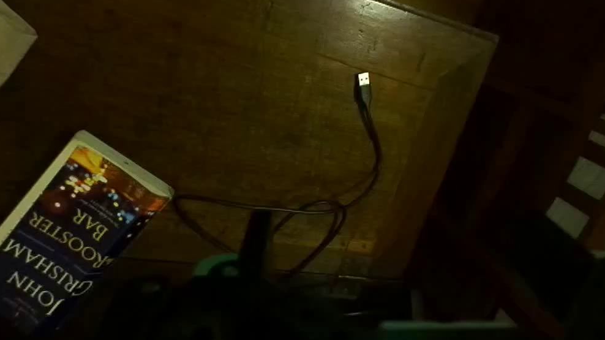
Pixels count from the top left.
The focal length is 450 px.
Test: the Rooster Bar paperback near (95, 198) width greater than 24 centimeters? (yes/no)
no

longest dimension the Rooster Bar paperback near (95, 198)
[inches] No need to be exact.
8 inches

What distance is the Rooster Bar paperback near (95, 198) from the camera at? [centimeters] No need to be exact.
44 centimeters

